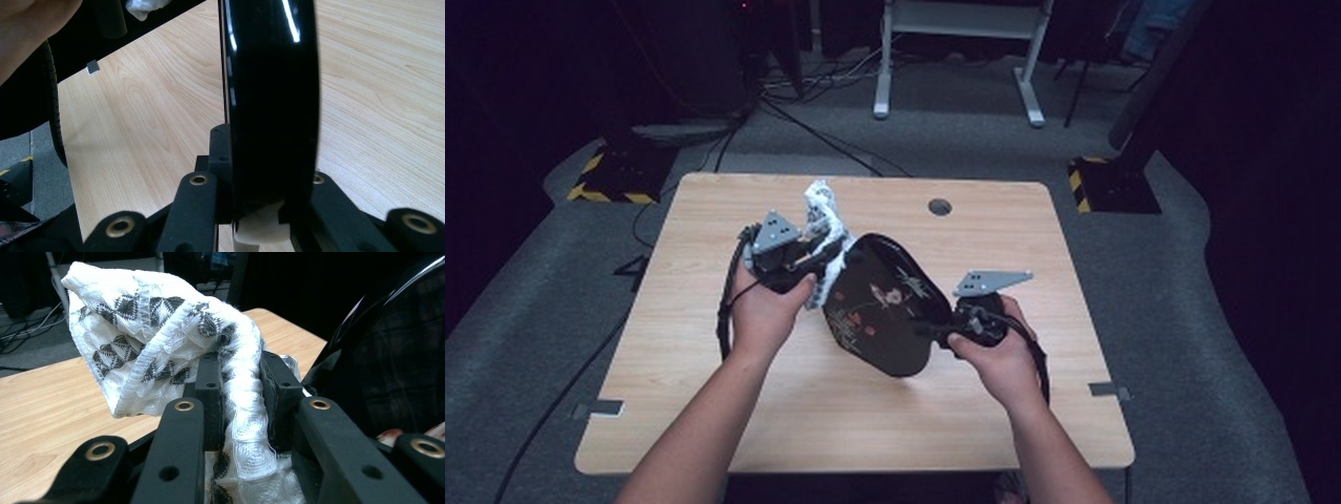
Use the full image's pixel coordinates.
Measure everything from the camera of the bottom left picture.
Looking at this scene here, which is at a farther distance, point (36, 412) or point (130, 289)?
point (36, 412)

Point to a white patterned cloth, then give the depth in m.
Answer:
(157, 341), 0.097 m

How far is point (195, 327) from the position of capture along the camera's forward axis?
0.099 m

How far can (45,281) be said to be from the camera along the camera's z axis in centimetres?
160.3

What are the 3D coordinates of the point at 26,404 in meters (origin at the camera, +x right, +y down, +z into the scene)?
(-0.266, 0.036, 0.307)

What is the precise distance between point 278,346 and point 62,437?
0.413m

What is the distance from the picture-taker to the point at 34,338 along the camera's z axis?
148.6 cm

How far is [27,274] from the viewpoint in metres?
1.548

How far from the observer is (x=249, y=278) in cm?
138.3

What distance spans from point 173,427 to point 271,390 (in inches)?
1.56

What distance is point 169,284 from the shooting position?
10.4cm

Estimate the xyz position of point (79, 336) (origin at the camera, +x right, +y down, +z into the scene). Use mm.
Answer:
(-67, -20, 106)

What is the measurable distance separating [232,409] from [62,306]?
208.5 centimetres

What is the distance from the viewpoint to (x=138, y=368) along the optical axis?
10.0 cm

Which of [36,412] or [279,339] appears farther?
[279,339]

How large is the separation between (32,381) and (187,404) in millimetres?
380

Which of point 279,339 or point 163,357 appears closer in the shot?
point 163,357

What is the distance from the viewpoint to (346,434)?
0.201 feet
